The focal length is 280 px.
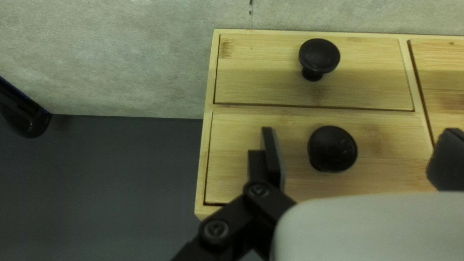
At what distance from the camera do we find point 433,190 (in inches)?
7.36

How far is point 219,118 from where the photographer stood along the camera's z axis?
0.687 ft

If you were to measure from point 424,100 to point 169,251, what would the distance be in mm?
371

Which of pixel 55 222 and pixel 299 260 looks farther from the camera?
pixel 55 222

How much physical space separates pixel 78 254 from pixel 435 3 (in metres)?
0.510

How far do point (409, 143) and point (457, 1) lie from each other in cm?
11.9

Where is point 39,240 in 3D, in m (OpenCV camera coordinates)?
(-0.278, 0.160, 0.419)

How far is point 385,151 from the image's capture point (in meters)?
0.200

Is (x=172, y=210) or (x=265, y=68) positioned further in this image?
(x=172, y=210)

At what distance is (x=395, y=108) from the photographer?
21.3 cm

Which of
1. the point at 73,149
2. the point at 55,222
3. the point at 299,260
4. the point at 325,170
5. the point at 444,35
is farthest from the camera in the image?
the point at 73,149

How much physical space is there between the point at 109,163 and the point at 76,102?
0.340 feet

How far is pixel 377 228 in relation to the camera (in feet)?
0.231

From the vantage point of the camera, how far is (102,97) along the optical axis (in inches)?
15.35

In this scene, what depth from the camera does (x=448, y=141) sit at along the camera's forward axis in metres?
0.138

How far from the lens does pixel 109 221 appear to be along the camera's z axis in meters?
0.426

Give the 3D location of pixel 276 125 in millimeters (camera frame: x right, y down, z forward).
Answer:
(33, -4, 207)
